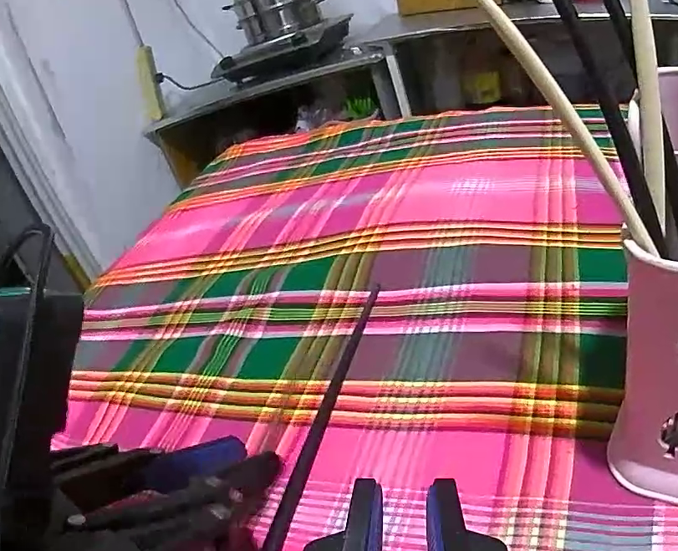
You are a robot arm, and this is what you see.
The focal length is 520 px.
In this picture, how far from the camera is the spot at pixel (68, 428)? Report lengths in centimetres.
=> Roughly 32.8 centimeters from the viewpoint.
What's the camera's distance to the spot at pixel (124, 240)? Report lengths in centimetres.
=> About 141.1 centimeters.
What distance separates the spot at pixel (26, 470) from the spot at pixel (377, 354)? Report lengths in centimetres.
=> Just about 19.9 centimeters.
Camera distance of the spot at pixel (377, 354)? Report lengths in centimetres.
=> The spot at pixel (377, 354) sits about 28.2 centimeters away.
